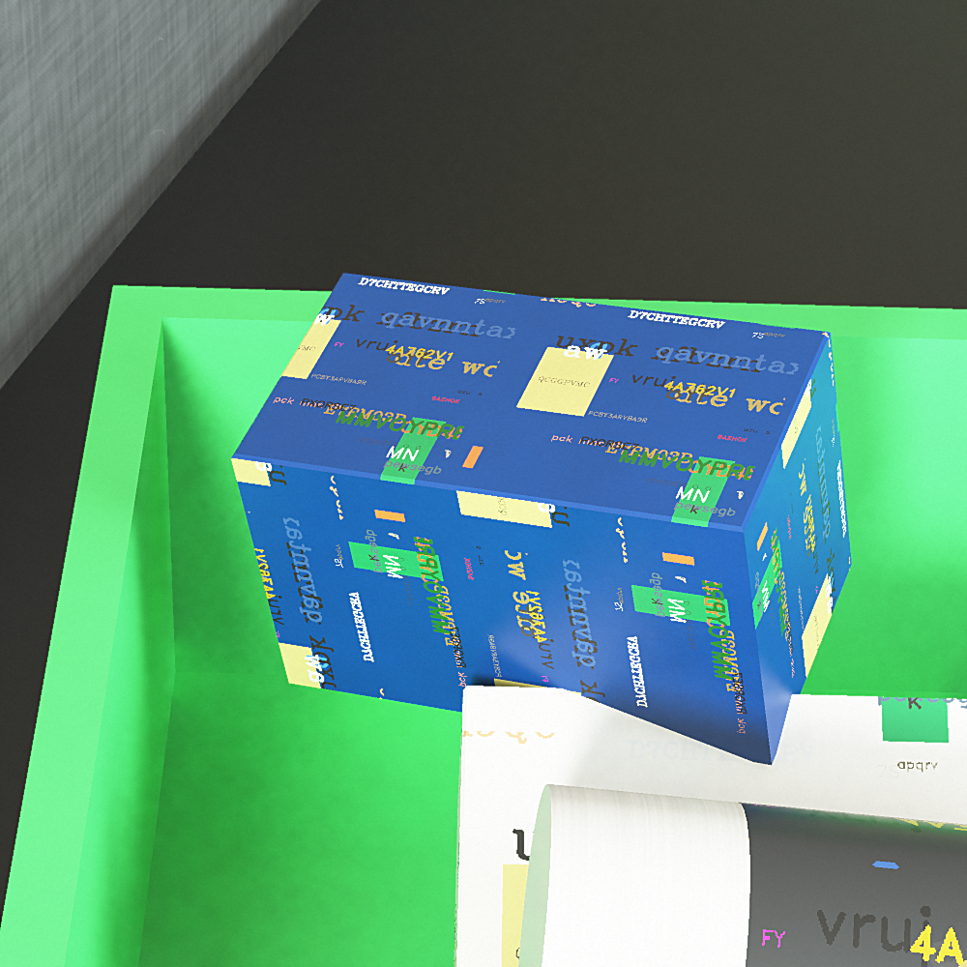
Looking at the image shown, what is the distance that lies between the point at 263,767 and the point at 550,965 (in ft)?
0.75

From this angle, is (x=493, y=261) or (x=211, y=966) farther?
(x=493, y=261)

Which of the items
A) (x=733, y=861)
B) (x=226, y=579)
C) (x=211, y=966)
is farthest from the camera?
(x=226, y=579)

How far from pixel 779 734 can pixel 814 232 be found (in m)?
0.38

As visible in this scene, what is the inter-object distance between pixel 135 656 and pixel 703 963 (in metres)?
0.19

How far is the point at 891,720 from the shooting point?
72.7 centimetres

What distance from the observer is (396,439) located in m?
0.71

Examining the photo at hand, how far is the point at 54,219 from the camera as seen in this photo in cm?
104.2

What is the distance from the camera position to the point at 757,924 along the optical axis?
0.64m

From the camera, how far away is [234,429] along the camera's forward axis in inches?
32.83

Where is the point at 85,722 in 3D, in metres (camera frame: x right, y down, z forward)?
(-0.085, 0.051, 0.690)

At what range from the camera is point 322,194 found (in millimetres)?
1086

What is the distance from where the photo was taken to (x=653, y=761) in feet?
2.37

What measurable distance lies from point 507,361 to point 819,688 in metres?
0.20

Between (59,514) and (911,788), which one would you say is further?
(59,514)

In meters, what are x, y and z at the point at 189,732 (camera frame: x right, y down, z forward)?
(-0.079, 0.067, 0.864)

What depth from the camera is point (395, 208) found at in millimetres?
1080
